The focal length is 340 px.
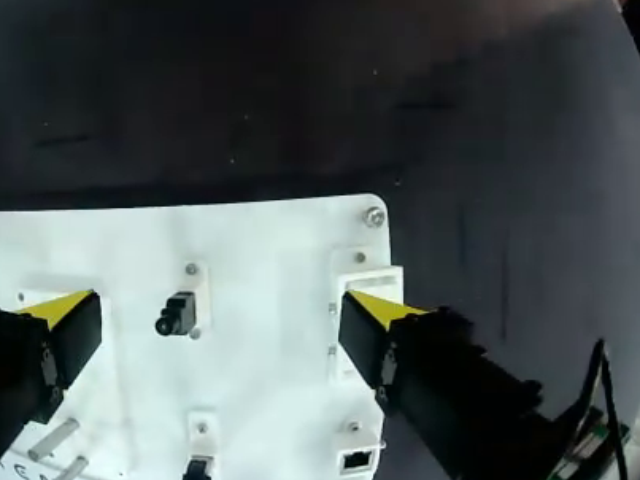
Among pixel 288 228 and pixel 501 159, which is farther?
pixel 501 159

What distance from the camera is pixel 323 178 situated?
0.535ft

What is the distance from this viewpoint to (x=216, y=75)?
15.4 centimetres

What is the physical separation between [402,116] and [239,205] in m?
0.10

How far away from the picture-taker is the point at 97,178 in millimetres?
145

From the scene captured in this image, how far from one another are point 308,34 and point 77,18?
15.4cm

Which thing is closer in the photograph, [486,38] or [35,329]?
[35,329]

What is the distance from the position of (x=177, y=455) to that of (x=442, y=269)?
174 millimetres

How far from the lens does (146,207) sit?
14.9cm

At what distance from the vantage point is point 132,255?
0.14 m

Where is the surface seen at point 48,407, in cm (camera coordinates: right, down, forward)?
(-6.5, 4.9, 5.9)

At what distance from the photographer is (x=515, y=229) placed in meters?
0.18

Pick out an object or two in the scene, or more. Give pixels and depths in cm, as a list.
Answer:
- USB connector (177, 313): 11.6 cm

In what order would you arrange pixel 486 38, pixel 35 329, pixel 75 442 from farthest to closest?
pixel 486 38 → pixel 75 442 → pixel 35 329

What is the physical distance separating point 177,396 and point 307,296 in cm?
8.4

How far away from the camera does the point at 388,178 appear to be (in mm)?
168

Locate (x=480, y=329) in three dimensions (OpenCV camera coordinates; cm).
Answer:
(9.6, 5.5, 17.8)

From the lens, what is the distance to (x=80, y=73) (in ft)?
0.46
